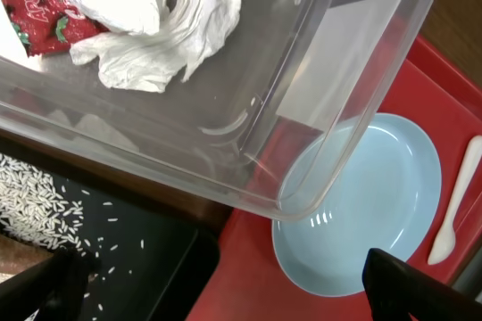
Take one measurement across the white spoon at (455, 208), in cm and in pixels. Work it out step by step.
Actual size ≈ 15.4 cm
Edges: (437, 262), (481, 136)
Apparent size = √((481 - 437)² + (262 - 136)²) = 133 px
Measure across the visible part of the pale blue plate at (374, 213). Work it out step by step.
Actual size ≈ 18.6 cm
Edges: (296, 284), (433, 144)
Apparent size = √((433 - 296)² + (284 - 144)²) = 196 px
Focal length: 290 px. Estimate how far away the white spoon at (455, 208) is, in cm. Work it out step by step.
Distance from the camera = focal length × actual size / apparent size = 290 × 15.4 / 133 = 33.6 cm
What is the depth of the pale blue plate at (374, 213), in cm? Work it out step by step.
Distance from the camera = focal length × actual size / apparent size = 290 × 18.6 / 196 = 27.5 cm
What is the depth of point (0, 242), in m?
0.204
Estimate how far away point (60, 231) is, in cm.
22.1
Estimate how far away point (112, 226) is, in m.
0.232
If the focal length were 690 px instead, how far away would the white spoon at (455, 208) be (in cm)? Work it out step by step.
Distance from the camera = focal length × actual size / apparent size = 690 × 15.4 / 133 = 79.9 cm
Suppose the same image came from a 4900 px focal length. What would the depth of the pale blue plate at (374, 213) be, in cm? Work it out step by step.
Distance from the camera = focal length × actual size / apparent size = 4900 × 18.6 / 196 = 465.0 cm
